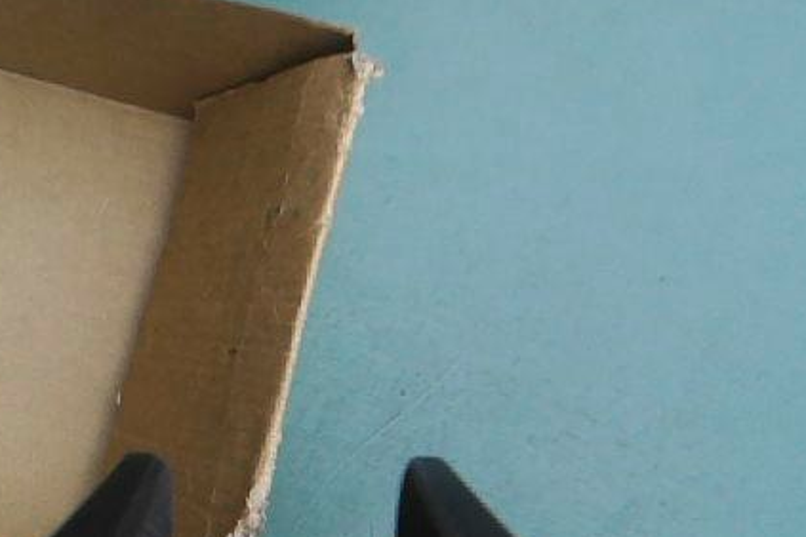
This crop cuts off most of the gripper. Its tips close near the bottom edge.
L/R offset to the box at (2, 191) from the tips (cm)? -> 10.0 to the left
how far is the box at (2, 191) in front of gripper along the direction its pointing
(Unit: cm) -> 22.6
